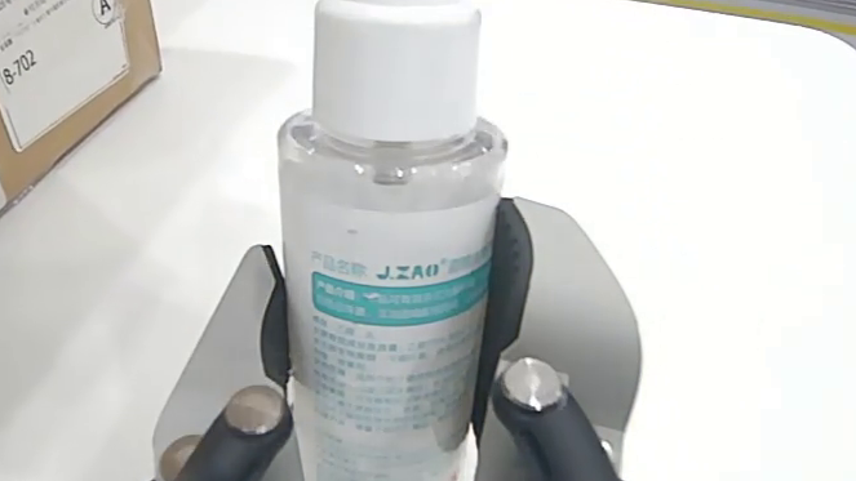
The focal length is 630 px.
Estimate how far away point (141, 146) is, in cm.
26.0
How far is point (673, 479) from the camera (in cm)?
17.1
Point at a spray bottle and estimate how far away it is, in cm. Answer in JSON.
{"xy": [393, 168], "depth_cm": 9.1}
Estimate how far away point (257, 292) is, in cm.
10.8
